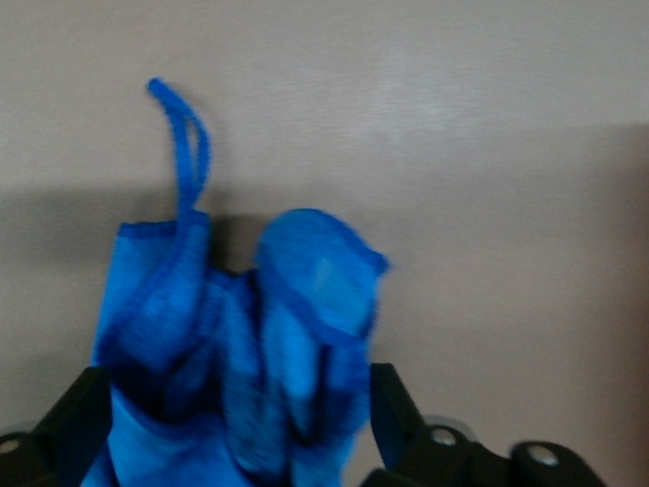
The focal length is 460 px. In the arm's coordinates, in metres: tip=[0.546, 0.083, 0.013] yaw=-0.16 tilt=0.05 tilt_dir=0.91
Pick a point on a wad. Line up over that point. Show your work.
Wad: pixel (244, 349)
Going straight down, the gripper lands at: (240, 375)
Offset right in the picture ~ 0.002 m
Offset up in the picture ~ 0.018 m
Picture right, in the arm's axes = (cos(yaw), sin(yaw)) = (cos(-0.16), sin(-0.16)) = (0.987, -0.159)
Picture up, in the arm's axes = (-sin(yaw), cos(yaw)) = (0.159, 0.987)
Move = offset right * picture right + offset up * picture up = 0.002 * (0.987, -0.159) + 0.018 * (0.159, 0.987) = (0.005, 0.017) m
Target = tip + move = (0.546, 0.083) + (0.005, 0.017) = (0.551, 0.100) m
Length of the move = sqrt(0.005**2 + 0.017**2) = 0.018 m
Lined up already (within 0.02 m)? 0.018 < 0.02, so yes
